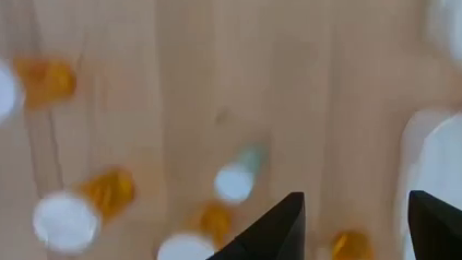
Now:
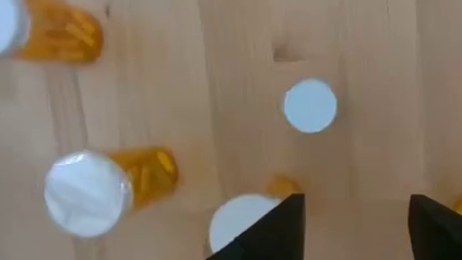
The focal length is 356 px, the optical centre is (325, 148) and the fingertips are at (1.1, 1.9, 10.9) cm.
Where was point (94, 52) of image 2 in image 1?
[68, 94]
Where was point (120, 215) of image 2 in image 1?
[93, 236]
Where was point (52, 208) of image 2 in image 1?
[41, 231]
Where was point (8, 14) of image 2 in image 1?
[7, 92]
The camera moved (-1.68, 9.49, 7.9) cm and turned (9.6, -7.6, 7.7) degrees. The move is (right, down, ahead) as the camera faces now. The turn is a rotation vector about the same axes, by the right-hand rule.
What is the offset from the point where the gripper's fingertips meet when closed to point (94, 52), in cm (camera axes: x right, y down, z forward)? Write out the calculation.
Match in image 1: (68, 94)
Lens distortion: small
Corrected for the turn = (68, 94) rotated by (-9.6, 7.6, -7.7) degrees = (134, 185)
Shift in y = 185 - 52 = 133 px
Pixels from centre = 185 - 148 = 37 px
Depth = (focal length × move down - pixels from centre × move ahead) / shift = (356 × 9.49 - 37 × 7.9) / 133 = (3378.44 - 292.3) / 133 = 3086.14 / 133 = 23.2 cm
Right of the camera ≈ -15.3 cm
Down from the camera ≈ -6.3 cm
Offset = (right, down, depth) - fingertips = (-15.3, -6.3, 23.2) - (1.1, 1.9, 10.9) = (-16.4, -8.2, 12.3) cm
Between the fingers? no
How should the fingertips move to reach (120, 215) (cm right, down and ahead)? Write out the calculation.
Match in image 1: (93, 236)
Lens distortion: small
Corrected for the turn = (93, 236) rotated by (-9.6, 7.6, -7.7) degrees = (161, 321)
Shift in y = 321 - 215 = 106 px
Pixels from centre = 321 - 148 = 173 px
Depth = (focal length × move down - pixels from centre × move ahead) / shift = (356 × 9.49 - 173 × 7.9) / 106 = (3378.44 - 1366.7) / 106 = 2011.74 / 106 = 19.0 cm
Right of the camera ≈ -11.1 cm
Down from the camera ≈ 3.6 cm
Offset = (right, down, depth) - fingertips = (-11.1, 3.6, 19.0) - (1.1, 1.9, 10.9) = (-12.2, 1.7, 8.1) cm
Between the fingers? no
